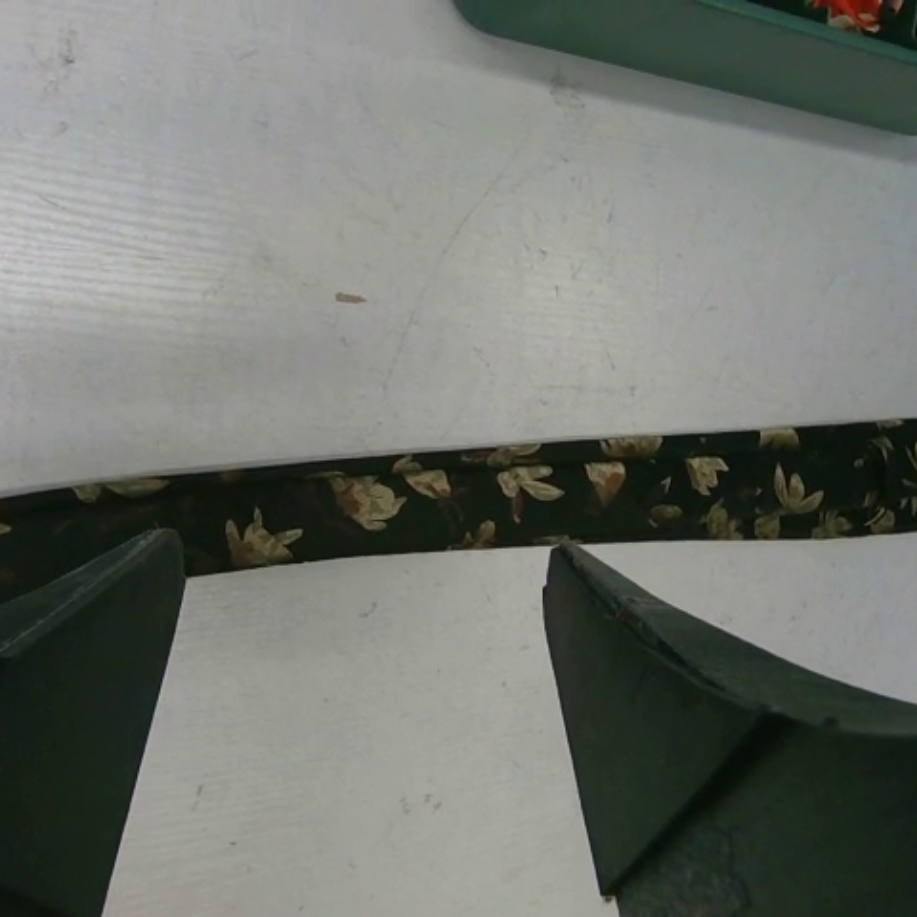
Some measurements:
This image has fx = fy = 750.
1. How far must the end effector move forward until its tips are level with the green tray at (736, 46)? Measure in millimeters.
212
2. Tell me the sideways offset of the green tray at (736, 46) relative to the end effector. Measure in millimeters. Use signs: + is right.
130
